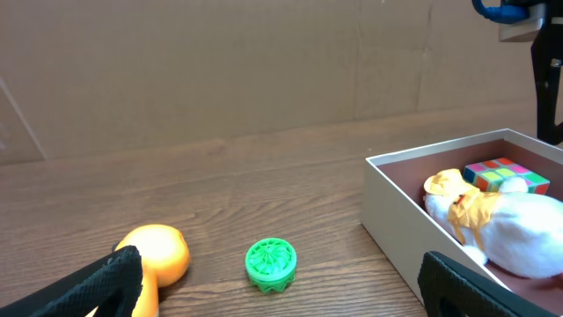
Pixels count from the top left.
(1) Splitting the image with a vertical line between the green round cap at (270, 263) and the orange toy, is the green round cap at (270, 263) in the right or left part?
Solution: right
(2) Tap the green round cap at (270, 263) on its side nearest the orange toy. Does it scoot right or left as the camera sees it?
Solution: right
